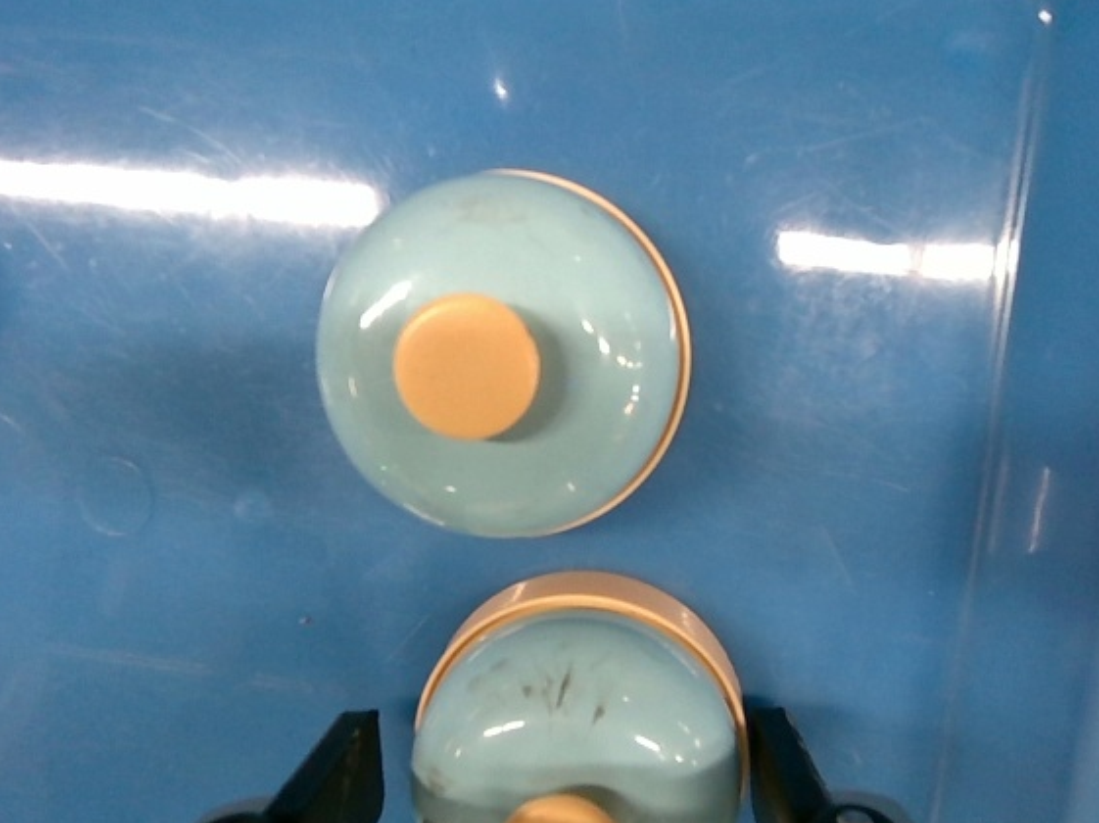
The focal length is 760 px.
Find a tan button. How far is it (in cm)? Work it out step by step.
Pixel: (467, 357)
Edge pixels: (394, 367), (539, 367)
Size in pixels = 539 - 394 = 145 px
True size ~ 2.0 cm
Depth = focal length * true size / size in pixels = 760 * 2.0 / 145 = 10.5 cm
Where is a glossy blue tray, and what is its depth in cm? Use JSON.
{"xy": [937, 208], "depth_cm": 13.5}
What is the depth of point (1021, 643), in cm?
13.4
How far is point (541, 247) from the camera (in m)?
0.11
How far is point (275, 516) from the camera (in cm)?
15.3
